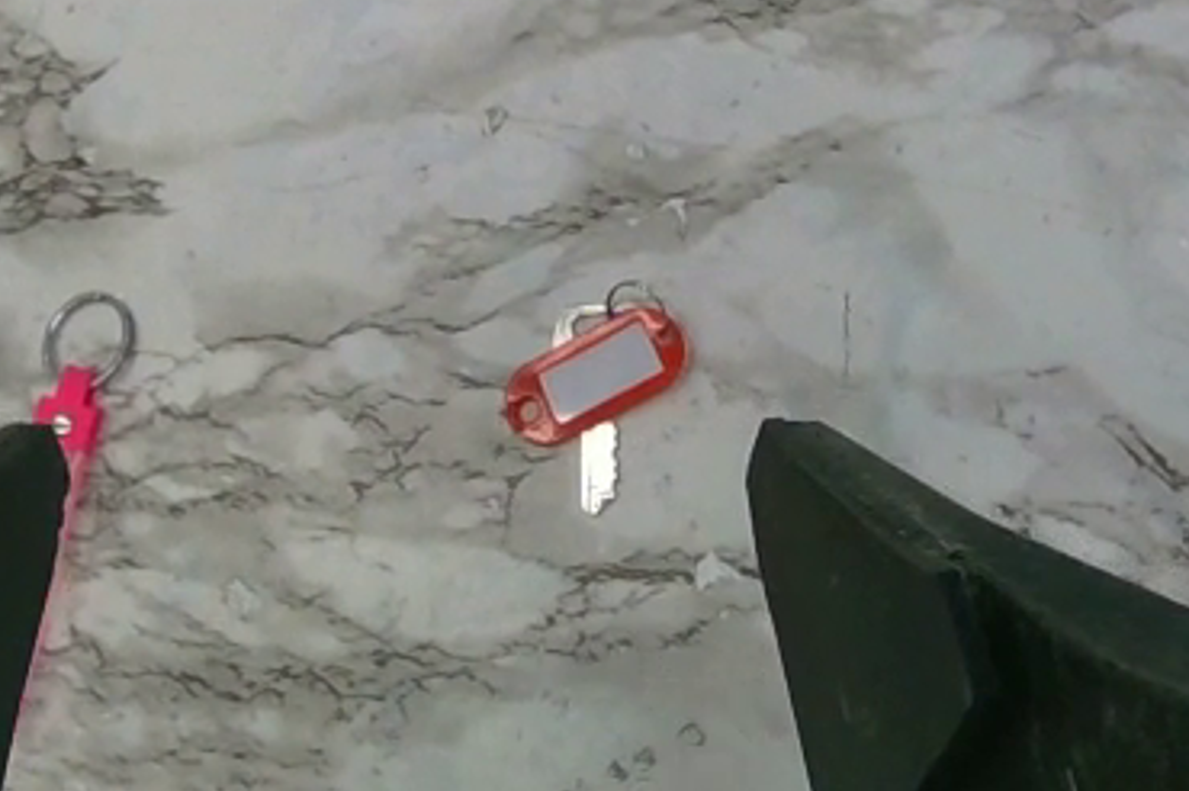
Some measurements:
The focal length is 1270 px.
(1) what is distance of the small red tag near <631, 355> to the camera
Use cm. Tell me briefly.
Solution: The camera sees the small red tag near <631, 355> at a depth of 31.3cm.
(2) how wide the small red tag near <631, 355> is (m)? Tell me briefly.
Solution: The true width of the small red tag near <631, 355> is 0.023m.
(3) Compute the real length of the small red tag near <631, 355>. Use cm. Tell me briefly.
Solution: At full length, the small red tag near <631, 355> measures close to 4.9cm.
